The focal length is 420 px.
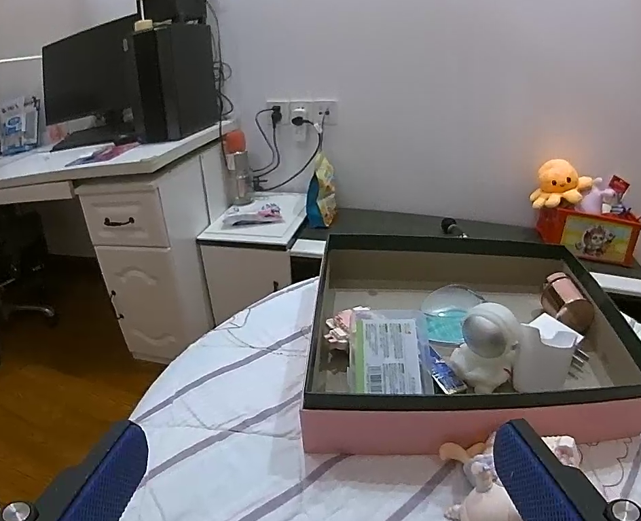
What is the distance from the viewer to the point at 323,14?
1215 mm

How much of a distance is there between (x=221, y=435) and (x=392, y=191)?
4.157 ft

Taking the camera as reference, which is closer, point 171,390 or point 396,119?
point 171,390

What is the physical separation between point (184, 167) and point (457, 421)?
1.107 metres

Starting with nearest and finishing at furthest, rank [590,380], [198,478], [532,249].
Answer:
1. [198,478]
2. [590,380]
3. [532,249]

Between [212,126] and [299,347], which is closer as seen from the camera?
[299,347]

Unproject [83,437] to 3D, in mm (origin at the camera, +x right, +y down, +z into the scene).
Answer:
(-744, 533, 1068)

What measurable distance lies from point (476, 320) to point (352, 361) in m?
0.099

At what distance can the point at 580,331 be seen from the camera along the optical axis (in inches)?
14.24

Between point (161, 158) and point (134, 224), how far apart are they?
0.674 feet

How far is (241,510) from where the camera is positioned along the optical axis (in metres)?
0.226

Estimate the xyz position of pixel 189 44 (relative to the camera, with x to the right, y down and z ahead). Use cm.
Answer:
(-40.5, -68.7, 114.6)

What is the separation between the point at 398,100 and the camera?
1.304m

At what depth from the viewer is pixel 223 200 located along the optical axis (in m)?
1.423

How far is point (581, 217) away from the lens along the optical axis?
1.105 metres

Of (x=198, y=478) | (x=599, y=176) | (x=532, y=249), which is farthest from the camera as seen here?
(x=599, y=176)

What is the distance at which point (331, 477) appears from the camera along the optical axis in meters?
0.251

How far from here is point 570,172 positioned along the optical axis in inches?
43.79

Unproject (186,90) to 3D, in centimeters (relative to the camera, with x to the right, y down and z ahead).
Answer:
(-41.1, -53.5, 118.2)

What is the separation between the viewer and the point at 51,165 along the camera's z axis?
1157mm

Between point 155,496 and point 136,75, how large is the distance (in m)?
1.203

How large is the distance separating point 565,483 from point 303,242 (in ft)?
3.961
